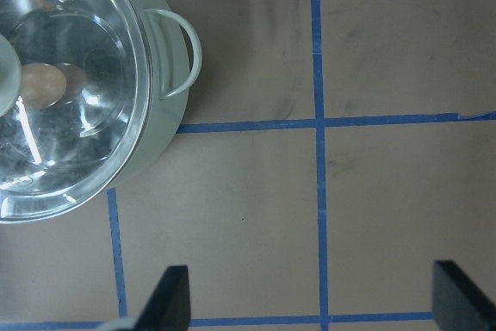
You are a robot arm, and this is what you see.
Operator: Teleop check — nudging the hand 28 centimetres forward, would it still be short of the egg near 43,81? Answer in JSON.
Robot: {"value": false}
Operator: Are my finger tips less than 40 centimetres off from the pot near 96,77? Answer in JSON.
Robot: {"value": true}
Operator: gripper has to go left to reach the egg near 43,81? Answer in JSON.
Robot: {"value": true}
